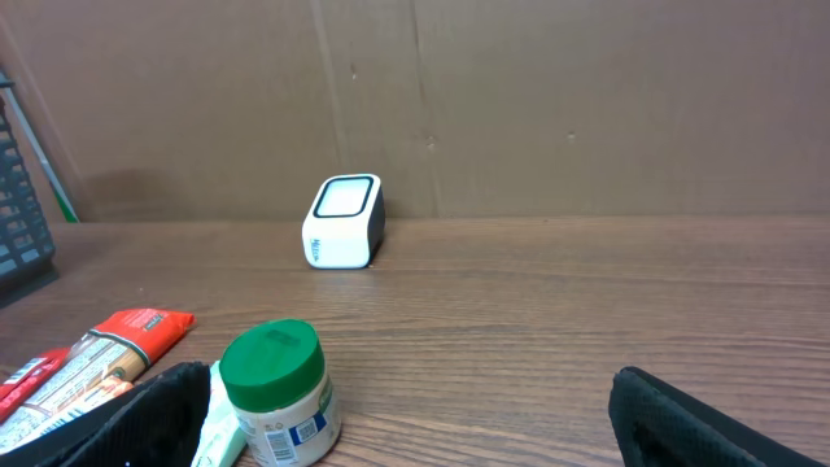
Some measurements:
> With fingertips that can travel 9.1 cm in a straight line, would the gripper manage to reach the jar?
nope
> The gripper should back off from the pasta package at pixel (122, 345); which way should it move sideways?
right
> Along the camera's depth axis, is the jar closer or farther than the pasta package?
closer
